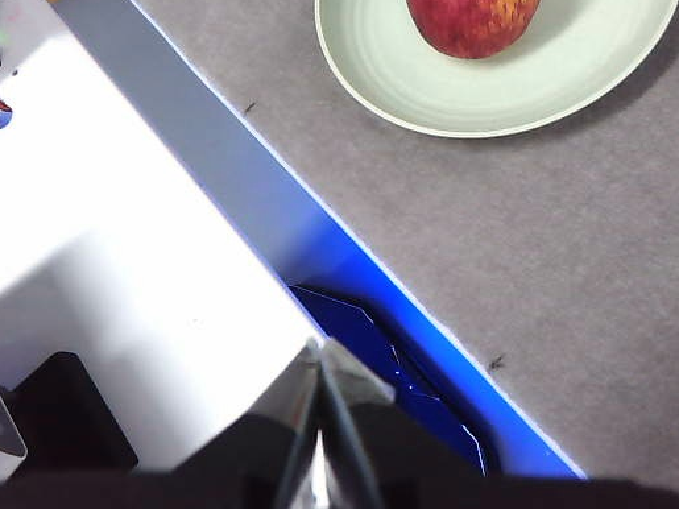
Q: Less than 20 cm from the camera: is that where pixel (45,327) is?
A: no
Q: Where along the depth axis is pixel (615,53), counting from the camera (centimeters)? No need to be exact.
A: 32 cm
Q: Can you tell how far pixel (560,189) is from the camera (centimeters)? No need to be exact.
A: 32 cm
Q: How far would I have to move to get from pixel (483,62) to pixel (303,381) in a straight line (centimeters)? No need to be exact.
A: 29 cm
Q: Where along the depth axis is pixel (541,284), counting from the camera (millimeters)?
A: 310 mm
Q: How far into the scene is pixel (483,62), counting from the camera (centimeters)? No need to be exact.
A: 35 cm
